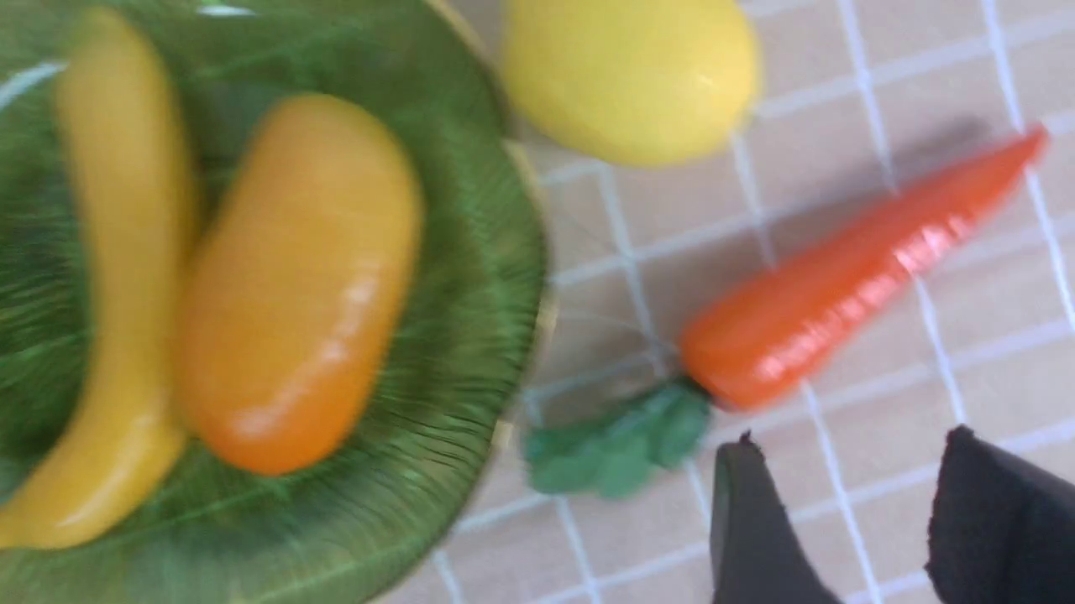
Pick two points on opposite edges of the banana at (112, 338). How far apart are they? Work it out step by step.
Physical size ~ 16.2 cm
Edge pixels: (85, 542), (151, 45)
Apparent size = sqrt((151 - 85)**2 + (542 - 45)**2) = 501 px
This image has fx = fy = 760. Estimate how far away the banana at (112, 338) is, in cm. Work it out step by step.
Distance from the camera = focal length * physical size / apparent size = 760 * 16.2 / 501 = 24.6 cm
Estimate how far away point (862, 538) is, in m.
0.281
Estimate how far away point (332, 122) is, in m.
0.227
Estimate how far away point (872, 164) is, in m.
0.277
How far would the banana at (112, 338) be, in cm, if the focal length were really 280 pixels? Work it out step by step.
Distance from the camera = focal length * physical size / apparent size = 280 * 16.2 / 501 = 9.1 cm
